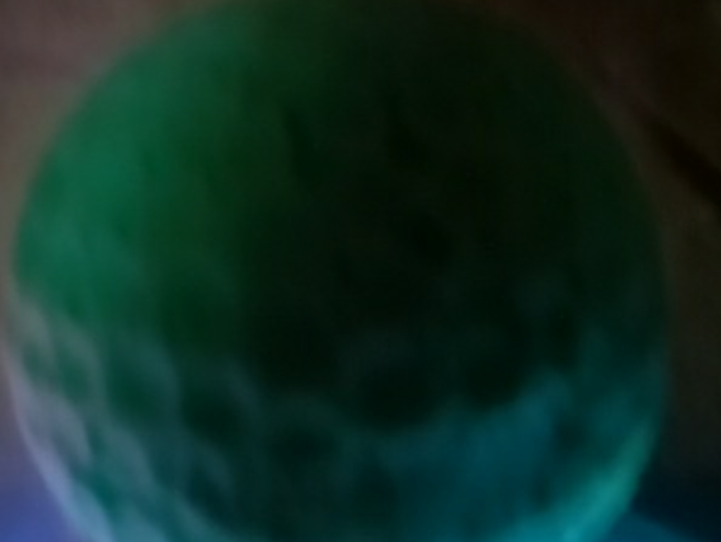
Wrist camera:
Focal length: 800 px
Taking depth into account, pixel (663, 475) and pixel (1, 271) are 5.8 centimeters apart.
Pixel (680, 122) sits 7.0 centimeters from the camera.
The real-world distance between pixel (66, 538) and pixel (644, 47) is approximately 6.3 centimeters.
